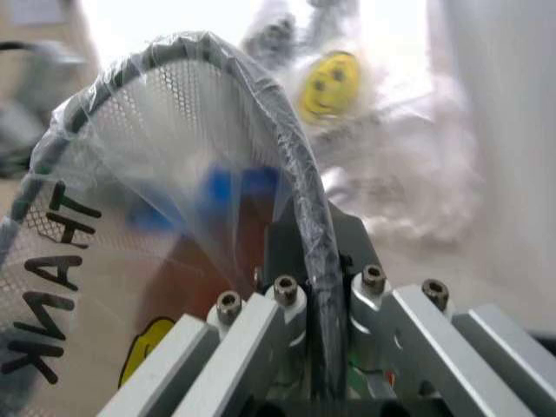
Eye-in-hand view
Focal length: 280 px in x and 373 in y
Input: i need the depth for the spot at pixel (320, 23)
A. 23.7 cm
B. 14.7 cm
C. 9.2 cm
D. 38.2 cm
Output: D
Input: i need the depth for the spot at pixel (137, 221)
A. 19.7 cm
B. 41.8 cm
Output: A
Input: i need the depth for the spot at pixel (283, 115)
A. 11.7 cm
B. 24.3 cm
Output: A
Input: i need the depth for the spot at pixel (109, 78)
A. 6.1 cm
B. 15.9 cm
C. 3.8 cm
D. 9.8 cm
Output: B
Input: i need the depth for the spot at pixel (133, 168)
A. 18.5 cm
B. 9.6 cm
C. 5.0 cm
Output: A
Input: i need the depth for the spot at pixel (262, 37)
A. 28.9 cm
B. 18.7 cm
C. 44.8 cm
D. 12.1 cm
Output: C
